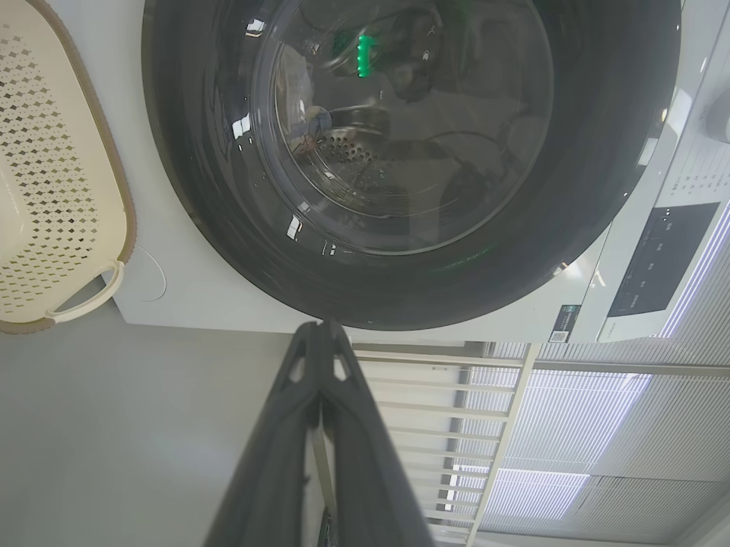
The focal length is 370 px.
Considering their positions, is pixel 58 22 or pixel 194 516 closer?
pixel 58 22

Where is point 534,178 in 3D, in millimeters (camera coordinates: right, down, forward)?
(165, -93, 377)

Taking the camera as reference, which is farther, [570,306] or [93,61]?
[570,306]

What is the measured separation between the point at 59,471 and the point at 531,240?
25.25 inches

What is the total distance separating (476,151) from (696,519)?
5.114ft

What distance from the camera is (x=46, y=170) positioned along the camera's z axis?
0.377m

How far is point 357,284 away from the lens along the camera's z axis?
0.426m

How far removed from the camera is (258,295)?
489 mm

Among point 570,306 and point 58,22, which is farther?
point 570,306

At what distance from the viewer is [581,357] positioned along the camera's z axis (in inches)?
40.74

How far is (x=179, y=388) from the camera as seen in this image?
744mm

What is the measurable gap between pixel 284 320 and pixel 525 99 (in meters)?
0.381

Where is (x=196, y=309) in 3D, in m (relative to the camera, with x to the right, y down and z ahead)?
(-0.241, 0.052, 0.513)

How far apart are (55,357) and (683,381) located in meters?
1.341

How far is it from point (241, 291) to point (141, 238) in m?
0.144

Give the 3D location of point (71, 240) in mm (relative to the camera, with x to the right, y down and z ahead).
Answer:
(-344, -38, 399)

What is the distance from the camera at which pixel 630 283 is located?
1.466 feet

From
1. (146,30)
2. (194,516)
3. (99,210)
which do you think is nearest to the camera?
(146,30)

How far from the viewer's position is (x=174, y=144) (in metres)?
0.338

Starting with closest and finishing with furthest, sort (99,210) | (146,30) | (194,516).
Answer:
(146,30)
(99,210)
(194,516)

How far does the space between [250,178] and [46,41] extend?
0.225m

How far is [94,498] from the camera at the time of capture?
19.90 inches

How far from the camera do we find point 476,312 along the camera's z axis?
0.428 metres
